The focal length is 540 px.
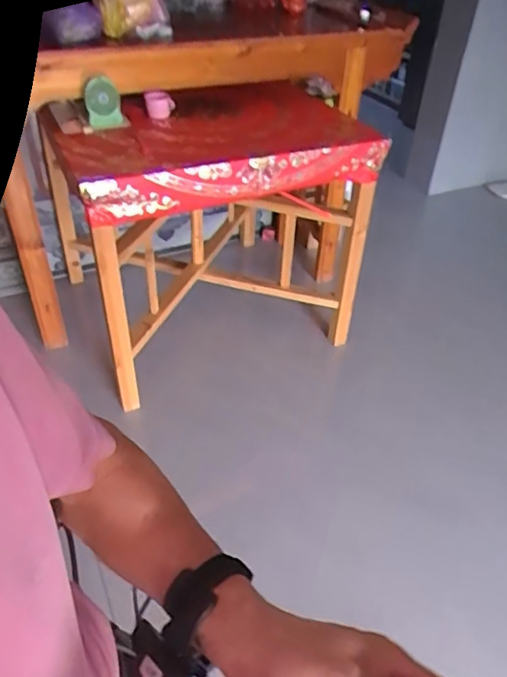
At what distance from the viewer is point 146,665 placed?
0.371 m

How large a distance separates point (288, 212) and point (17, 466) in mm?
1705

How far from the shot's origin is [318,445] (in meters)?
2.331

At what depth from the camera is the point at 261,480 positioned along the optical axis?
242.1cm

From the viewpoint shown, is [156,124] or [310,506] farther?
[310,506]

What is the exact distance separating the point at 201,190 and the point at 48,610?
1.316 m

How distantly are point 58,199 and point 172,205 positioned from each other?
951 millimetres

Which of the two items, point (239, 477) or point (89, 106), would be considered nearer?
point (89, 106)

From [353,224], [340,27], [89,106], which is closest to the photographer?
[89,106]

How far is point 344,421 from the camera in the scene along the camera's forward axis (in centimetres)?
225.4

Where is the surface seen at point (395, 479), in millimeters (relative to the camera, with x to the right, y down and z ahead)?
(565, 558, 2134)

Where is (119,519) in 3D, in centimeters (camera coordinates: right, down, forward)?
(-10.3, 14.0, 41.6)

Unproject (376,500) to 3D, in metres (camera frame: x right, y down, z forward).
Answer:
(0.501, 0.663, 2.201)

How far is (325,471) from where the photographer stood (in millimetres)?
2307

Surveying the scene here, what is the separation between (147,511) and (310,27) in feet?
8.287

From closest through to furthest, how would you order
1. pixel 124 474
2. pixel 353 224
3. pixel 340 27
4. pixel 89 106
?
pixel 124 474 < pixel 89 106 < pixel 353 224 < pixel 340 27

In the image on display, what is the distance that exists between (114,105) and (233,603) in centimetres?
159.5

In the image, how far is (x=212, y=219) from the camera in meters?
2.558

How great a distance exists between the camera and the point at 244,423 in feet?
8.105

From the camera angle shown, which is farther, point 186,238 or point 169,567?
point 186,238

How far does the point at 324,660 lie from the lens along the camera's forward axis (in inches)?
12.47

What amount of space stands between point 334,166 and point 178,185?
0.514m

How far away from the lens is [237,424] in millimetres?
2485
